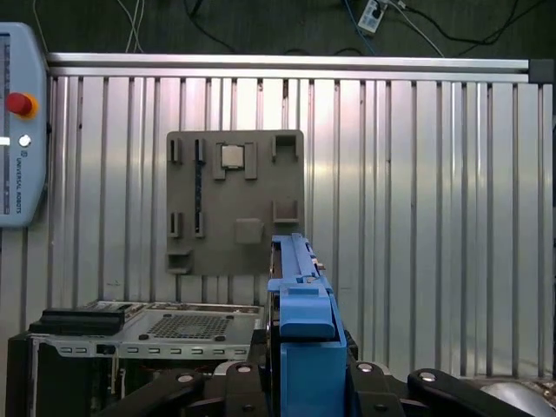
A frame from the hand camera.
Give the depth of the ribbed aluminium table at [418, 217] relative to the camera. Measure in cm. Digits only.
53.0
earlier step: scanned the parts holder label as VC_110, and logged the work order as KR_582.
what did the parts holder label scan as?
the parts holder label scanned as VC_110.
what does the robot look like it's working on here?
it seems to be assembling a computer, with parts laid out on a holder next to an open metal case.
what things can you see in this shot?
grey parts holder, open metal computer case, blue gripper part, robot control pendant, ribbed metal table, cables
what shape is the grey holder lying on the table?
roughly square with rounded corners
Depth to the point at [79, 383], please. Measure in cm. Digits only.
46.5
